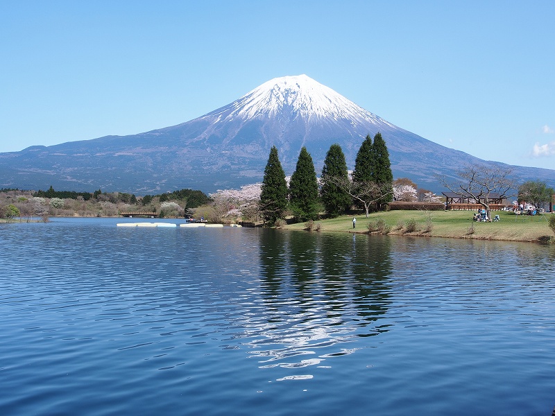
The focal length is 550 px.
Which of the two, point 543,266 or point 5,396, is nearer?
point 5,396

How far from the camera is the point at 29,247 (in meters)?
44.5

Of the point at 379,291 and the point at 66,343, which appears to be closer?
the point at 66,343

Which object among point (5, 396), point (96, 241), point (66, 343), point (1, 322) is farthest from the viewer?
point (96, 241)

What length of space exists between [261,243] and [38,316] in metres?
35.6

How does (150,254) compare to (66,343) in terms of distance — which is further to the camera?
(150,254)

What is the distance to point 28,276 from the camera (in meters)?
26.6

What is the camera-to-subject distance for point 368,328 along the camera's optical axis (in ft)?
51.9

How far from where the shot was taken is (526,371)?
11.9 metres

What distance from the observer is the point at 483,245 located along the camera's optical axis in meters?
48.6

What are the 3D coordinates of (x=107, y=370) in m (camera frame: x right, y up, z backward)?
(-3.60, -3.46, -11.73)

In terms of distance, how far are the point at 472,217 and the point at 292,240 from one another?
31.2m

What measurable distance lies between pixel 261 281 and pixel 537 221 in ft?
155

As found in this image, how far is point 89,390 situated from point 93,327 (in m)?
5.49

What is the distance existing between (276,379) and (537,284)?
1808 centimetres

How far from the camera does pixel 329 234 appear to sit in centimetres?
6919

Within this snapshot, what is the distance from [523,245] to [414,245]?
10.1m

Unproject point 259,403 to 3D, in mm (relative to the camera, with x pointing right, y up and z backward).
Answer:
(-316, -3500, -9867)

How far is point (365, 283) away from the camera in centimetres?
2514

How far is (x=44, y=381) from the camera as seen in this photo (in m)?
11.1

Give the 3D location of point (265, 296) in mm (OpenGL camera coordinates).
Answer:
(-473, -3444, -21516)

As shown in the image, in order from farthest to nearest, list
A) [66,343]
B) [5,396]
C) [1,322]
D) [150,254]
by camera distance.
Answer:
[150,254], [1,322], [66,343], [5,396]

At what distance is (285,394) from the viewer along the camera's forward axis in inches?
407
